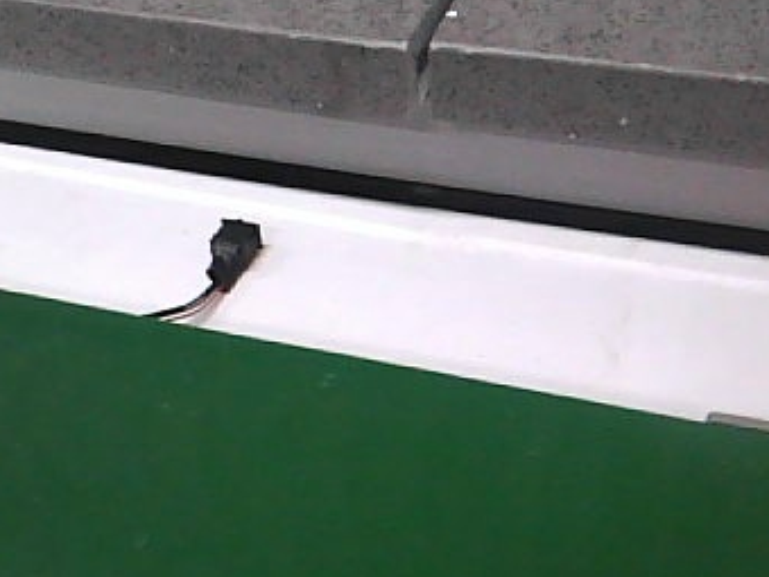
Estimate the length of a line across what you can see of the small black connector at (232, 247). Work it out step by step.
True size ≈ 3.6 cm
Edges: (212, 281), (248, 223)
Size in pixels = √((248 − 212)² + (281 − 223)²) = 68 px
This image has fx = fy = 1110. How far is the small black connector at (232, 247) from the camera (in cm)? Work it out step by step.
Distance = focal length × true size ÷ size in pixels = 1110 × 3.6 ÷ 68 = 58.8 cm
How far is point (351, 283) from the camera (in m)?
0.543
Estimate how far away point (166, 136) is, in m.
0.614
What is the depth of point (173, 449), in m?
0.389
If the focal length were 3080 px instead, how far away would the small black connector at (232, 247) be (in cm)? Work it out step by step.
Distance = focal length × true size ÷ size in pixels = 3080 × 3.6 ÷ 68 = 163.1 cm
